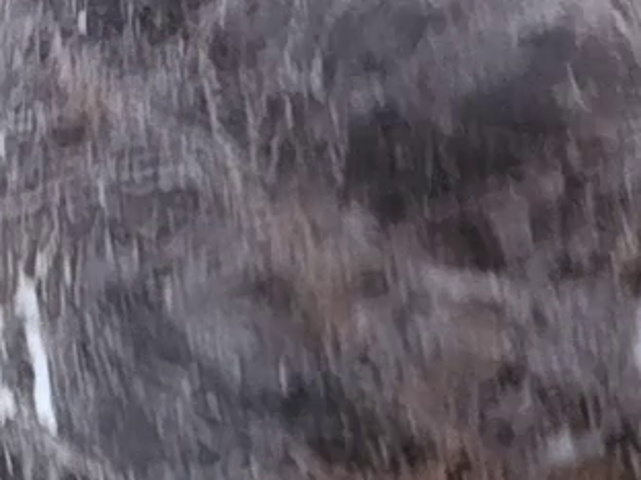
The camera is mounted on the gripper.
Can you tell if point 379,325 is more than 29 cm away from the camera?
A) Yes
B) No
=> B) No
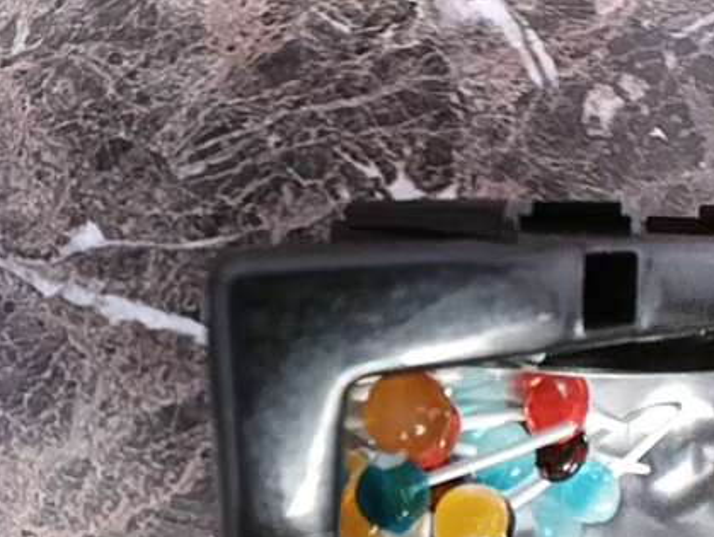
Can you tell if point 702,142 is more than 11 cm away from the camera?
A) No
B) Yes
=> B) Yes
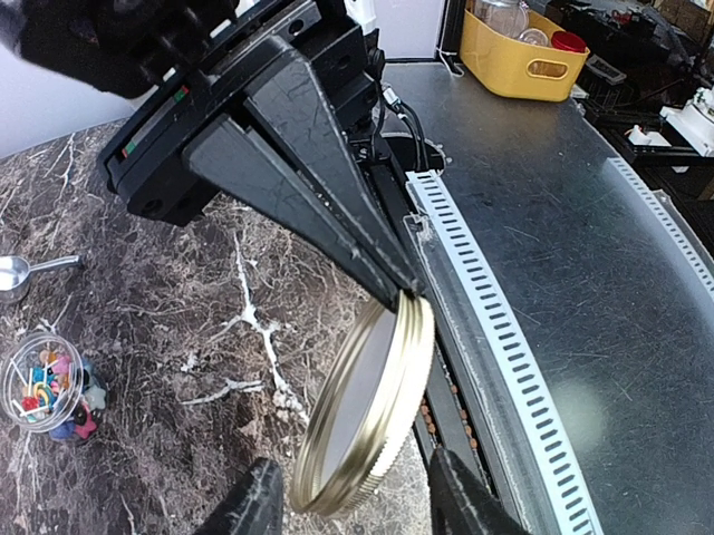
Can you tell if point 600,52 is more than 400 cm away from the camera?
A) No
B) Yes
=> A) No
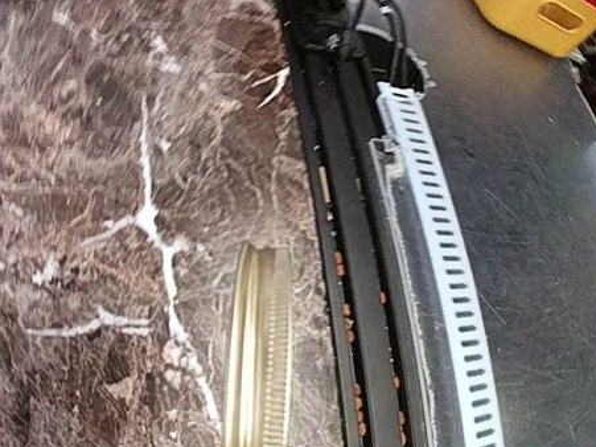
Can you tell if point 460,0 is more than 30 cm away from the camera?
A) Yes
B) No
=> A) Yes
